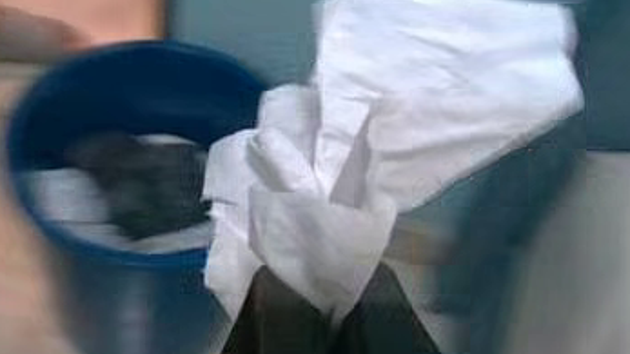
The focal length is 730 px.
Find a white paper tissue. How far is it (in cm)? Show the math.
Position in the image: (433, 82)
Endpoints: (205, 271), (514, 0)
Span in pixels = sqrt((514 - 205)^2 + (271 - 0)^2) = 411 px
Real span: about 5.5 cm
Depth = focal length * real span / span in pixels = 730 * 5.5 / 411 = 9.8 cm
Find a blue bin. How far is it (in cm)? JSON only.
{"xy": [122, 333], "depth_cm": 73.6}
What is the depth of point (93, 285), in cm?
69.0
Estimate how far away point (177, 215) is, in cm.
77.6
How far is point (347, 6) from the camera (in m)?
0.099
